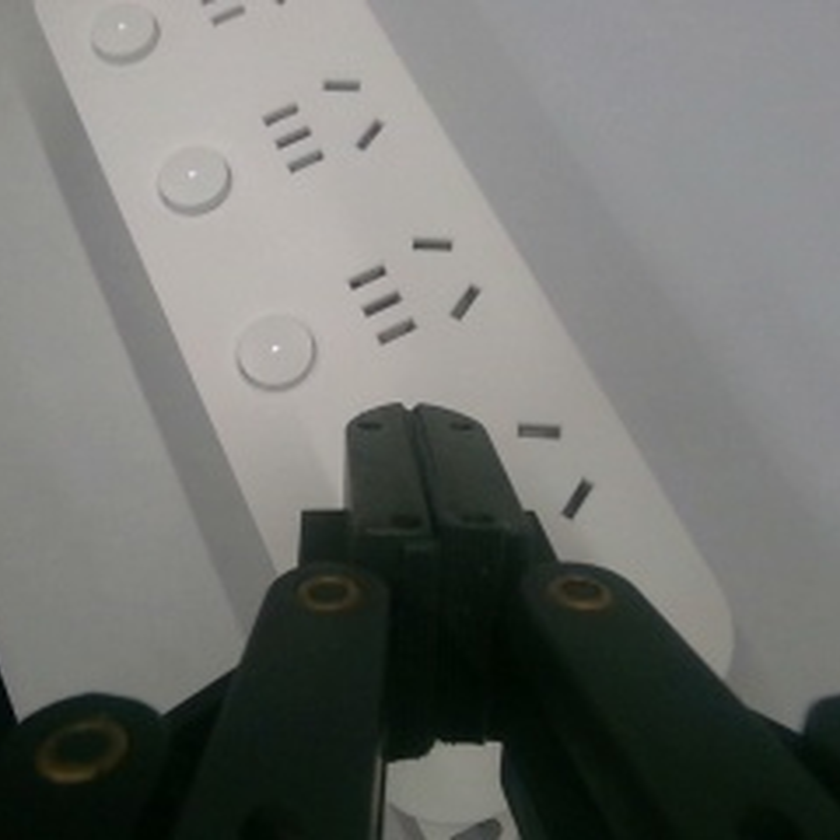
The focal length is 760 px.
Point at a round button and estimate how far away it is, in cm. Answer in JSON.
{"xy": [274, 348], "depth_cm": 14.4}
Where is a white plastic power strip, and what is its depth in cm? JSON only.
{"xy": [351, 299], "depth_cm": 14.7}
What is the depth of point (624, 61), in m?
0.19
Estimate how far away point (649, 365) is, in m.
0.17
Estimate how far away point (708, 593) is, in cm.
12.7
